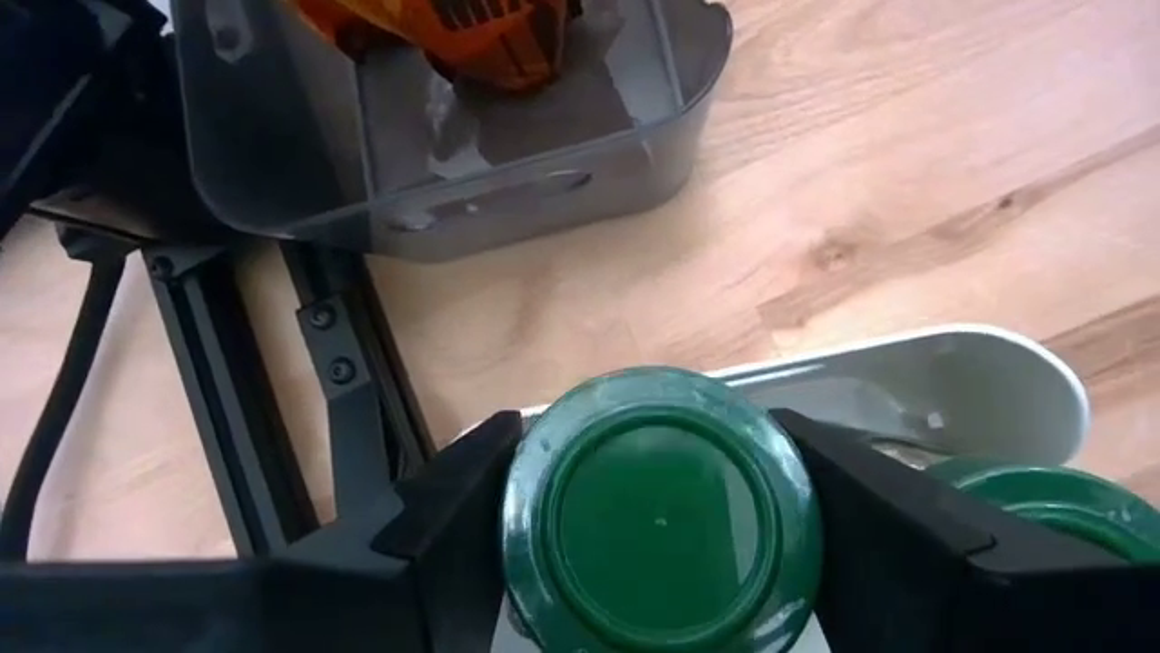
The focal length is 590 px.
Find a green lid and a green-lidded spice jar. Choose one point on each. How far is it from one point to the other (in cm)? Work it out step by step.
Green lid: at (526, 526), depth ≈ 7.8 cm
Green-lidded spice jar: at (657, 517), depth ≈ 7.7 cm
Gap in the image plane ≈ 1.7 cm
Depth gap = 7.8 − 7.7 = 0.1 cm
Straight-line distance = √(gap in the image plane² + depth gap²) = √(1.7² + 0.1²) = 1.7 cm
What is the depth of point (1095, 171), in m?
0.19
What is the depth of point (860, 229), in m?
0.20
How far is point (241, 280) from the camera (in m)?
0.24
